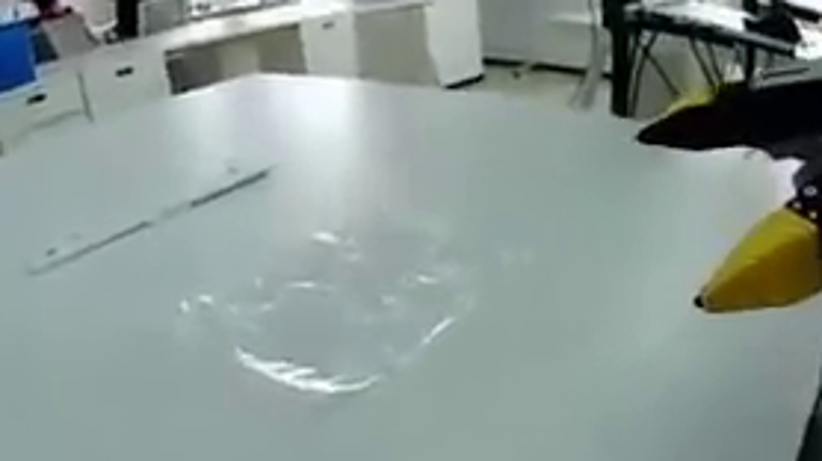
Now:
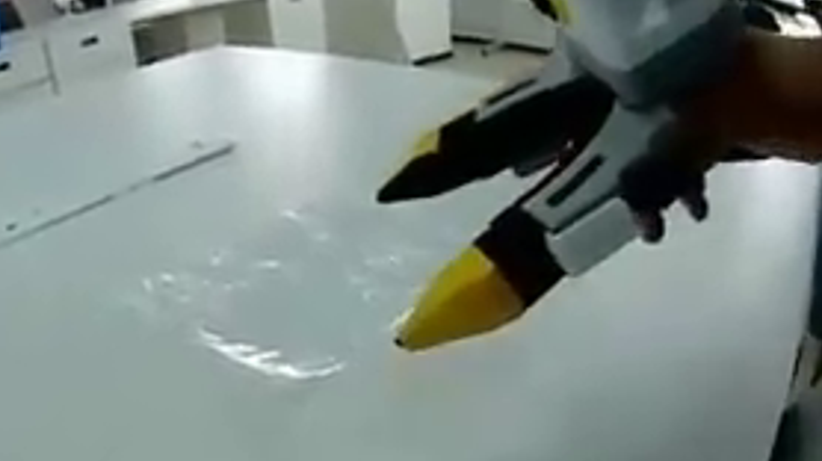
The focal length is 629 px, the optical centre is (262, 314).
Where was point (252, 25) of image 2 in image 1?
[285, 52]
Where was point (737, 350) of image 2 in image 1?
[764, 353]
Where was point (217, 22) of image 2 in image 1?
[250, 50]
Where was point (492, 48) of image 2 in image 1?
[523, 70]
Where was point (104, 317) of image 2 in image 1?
[142, 338]
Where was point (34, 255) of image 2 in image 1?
[72, 279]
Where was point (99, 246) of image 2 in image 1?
[136, 270]
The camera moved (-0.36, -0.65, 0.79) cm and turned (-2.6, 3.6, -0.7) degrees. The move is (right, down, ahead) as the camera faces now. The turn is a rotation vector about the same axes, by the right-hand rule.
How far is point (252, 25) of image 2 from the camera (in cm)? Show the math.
In image 1: (285, 52)
Lens distortion: too large to triangulate
Depth by eye ≈ 309.7 cm
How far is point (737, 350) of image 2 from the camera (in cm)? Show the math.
In image 1: (764, 353)
Lens distortion: too large to triangulate
Depth by eye ≈ 31.6 cm
